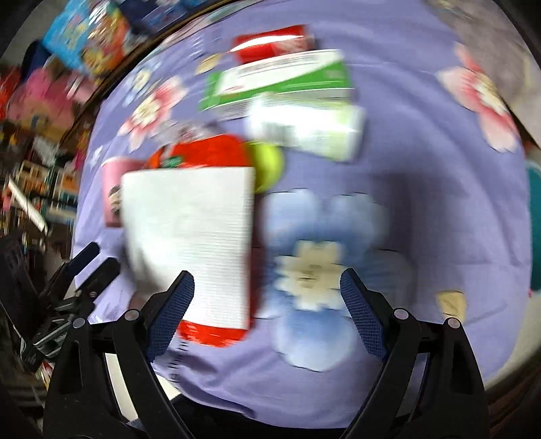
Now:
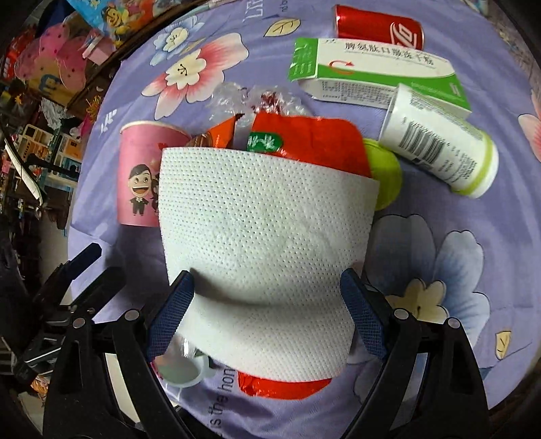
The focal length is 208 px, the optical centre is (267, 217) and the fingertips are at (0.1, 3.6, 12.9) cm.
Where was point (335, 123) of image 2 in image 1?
[219, 138]
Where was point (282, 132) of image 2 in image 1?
[183, 154]
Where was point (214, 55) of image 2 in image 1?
[164, 96]
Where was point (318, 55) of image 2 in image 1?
[216, 89]
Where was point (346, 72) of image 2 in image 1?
[234, 95]
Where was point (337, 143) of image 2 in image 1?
[222, 151]
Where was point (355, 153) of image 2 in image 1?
[234, 155]
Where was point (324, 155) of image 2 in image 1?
[212, 161]
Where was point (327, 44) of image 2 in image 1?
[224, 75]
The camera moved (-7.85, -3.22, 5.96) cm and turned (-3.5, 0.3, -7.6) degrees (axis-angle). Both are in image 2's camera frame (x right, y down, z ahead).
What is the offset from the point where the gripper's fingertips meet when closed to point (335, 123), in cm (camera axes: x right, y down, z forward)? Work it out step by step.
Match in image 1: (219, 138)
Lens distortion: too large to triangulate
Depth ~ 12.0 cm
Right of the camera ~ 4.4 cm
Down from the camera ~ -6.1 cm
Offset = (right, down, depth) - fingertips = (4.4, -6.1, 12.0) - (0.1, 3.6, 12.9) = (4.3, -9.7, -0.9) cm
Between the fingers? no
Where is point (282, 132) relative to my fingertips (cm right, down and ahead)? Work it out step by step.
Match in image 1: (183, 154)
Lens distortion: too large to triangulate
Depth ~ 11.6 cm
Right of the camera ~ 0.9 cm
Down from the camera ~ -5.0 cm
Offset = (right, down, depth) - fingertips = (0.9, -5.0, 11.6) - (0.1, 3.6, 12.9) = (0.8, -8.6, -1.3) cm
Between the fingers? no
